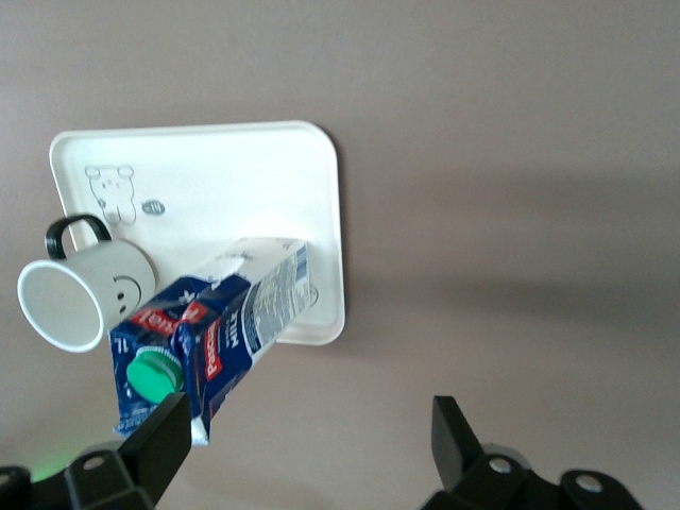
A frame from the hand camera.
If this photo were printed mirror-reversed across a two-page spread, which page would the white cup be on, right or left? -> right
Camera's-eye view: which sideways move, right or left, would carry the gripper clear of the black handle? -> right
Does the black handle lie within pixel columns 0 to width / 2? -> yes
After a top-bottom mirror of this image, would the white cup sit in the right or left half? -> left
